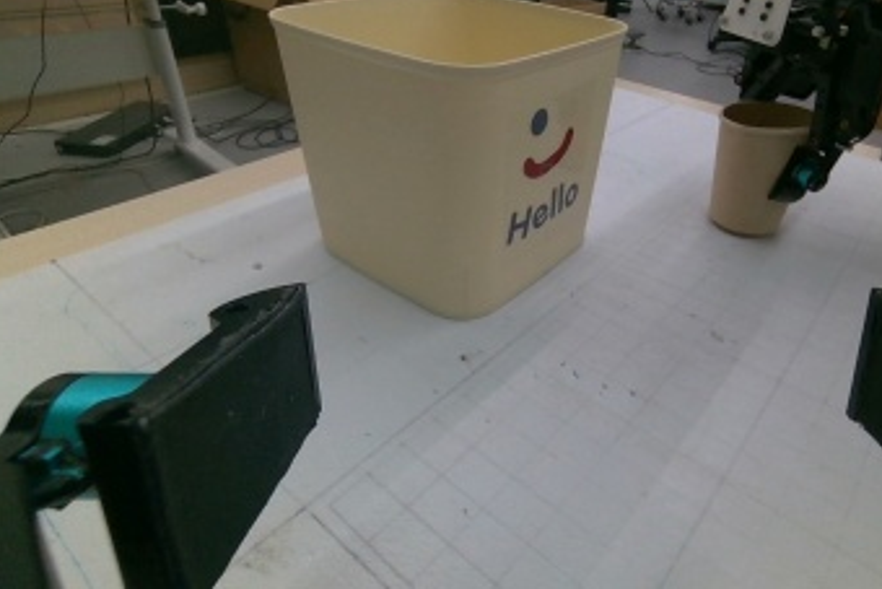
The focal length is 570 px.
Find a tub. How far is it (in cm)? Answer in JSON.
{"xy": [457, 162], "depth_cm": 26.9}
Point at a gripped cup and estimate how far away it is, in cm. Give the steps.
Pixel: (753, 172)
Endpoints: (743, 234), (769, 101)
Span in the image = √((769 − 743)² + (234 − 101)²) = 136 px
Physical span ≈ 9.9 cm
Distance = focal length × physical span / span in the image = 570 × 9.9 / 136 = 41.5 cm
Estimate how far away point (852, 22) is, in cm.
34.8
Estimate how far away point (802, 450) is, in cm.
27.0
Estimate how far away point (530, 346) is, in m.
0.317
